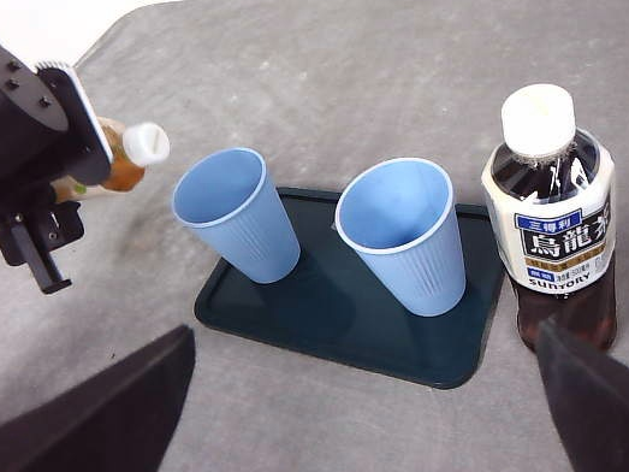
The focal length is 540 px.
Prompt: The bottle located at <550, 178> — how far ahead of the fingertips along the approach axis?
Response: 13.1 centimeters

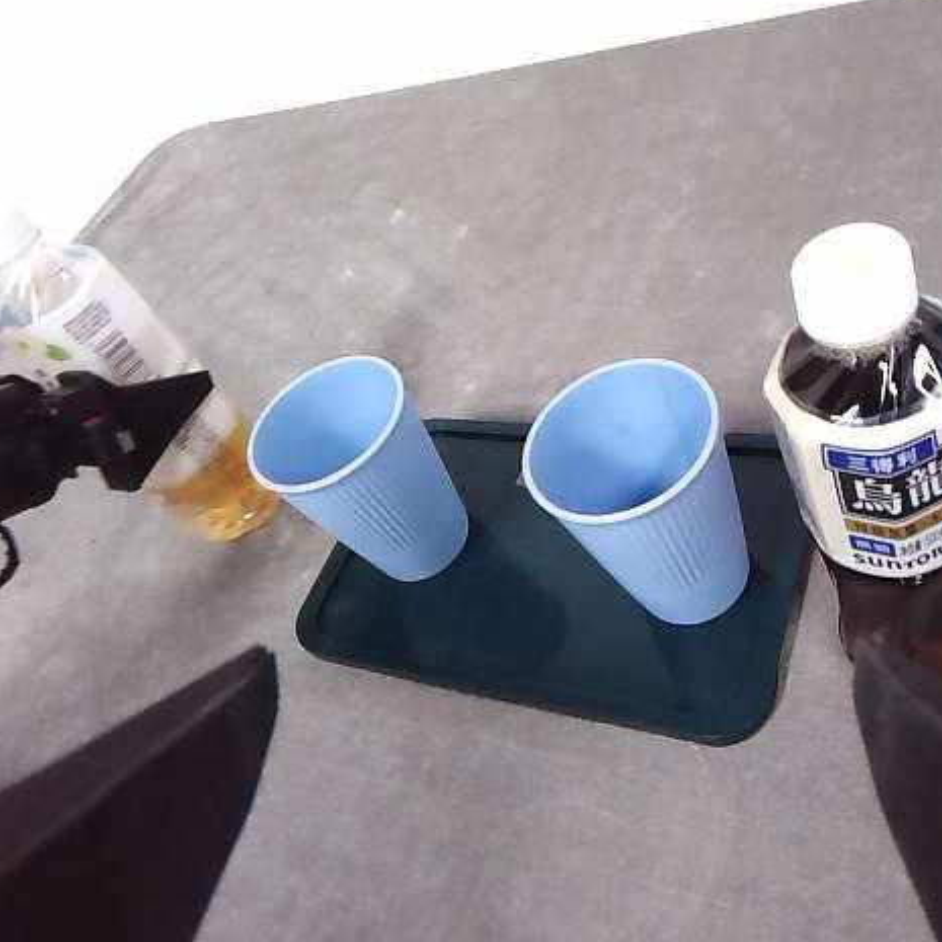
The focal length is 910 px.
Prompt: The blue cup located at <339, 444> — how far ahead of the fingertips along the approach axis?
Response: 34.2 centimeters

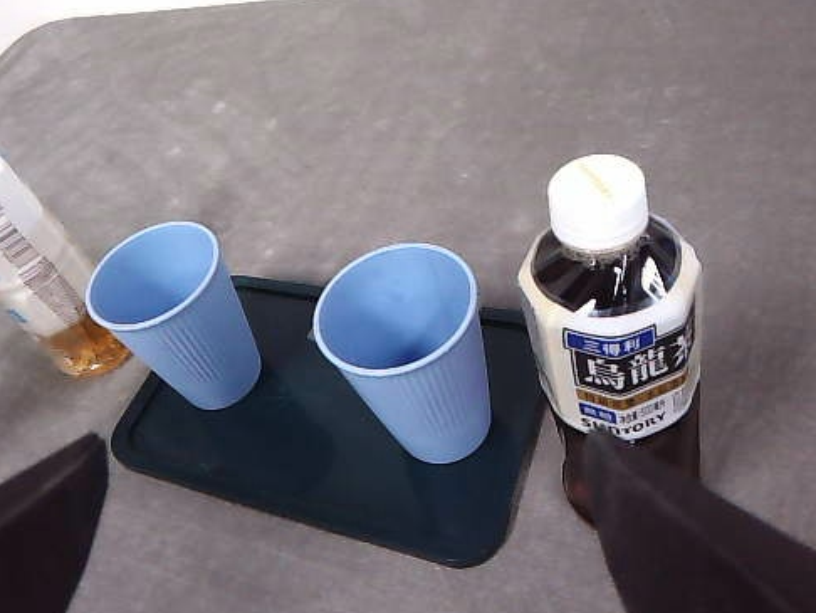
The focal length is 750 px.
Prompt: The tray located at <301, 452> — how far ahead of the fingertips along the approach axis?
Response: 27.9 centimeters

